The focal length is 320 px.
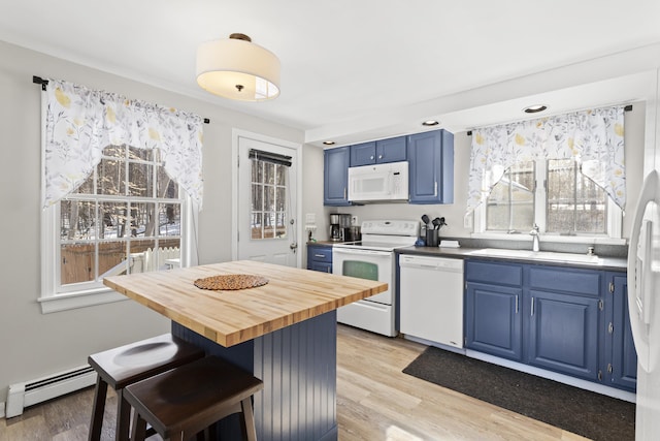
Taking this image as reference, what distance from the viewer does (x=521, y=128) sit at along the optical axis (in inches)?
114

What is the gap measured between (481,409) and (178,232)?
2730 millimetres

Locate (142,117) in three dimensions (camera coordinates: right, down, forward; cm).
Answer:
(-148, -81, 251)

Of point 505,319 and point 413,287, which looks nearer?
point 505,319

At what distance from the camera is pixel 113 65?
2332mm

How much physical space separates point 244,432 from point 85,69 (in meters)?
2.60

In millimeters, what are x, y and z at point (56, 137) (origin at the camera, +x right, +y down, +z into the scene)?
(-1818, -548, 2107)

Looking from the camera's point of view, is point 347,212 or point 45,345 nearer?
point 45,345

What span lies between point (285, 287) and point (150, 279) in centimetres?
77

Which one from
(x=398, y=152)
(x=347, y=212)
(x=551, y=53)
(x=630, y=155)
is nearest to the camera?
(x=551, y=53)

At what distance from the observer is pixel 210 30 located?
1.89m

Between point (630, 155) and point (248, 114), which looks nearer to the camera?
point (630, 155)

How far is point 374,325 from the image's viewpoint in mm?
3303

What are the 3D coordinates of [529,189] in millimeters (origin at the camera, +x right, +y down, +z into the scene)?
(1923, -298, 3059)

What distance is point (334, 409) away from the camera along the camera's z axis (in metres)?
1.72

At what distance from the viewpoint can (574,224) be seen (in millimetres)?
2820

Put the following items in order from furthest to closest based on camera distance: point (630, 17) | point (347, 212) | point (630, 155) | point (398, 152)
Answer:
point (347, 212) > point (398, 152) > point (630, 155) > point (630, 17)

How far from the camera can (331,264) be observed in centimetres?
372

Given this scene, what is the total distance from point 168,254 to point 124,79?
1.45 meters

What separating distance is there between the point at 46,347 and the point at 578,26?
12.7 ft

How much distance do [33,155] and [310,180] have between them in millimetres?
2638

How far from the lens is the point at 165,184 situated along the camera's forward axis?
9.13 ft

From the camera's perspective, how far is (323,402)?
5.38 ft
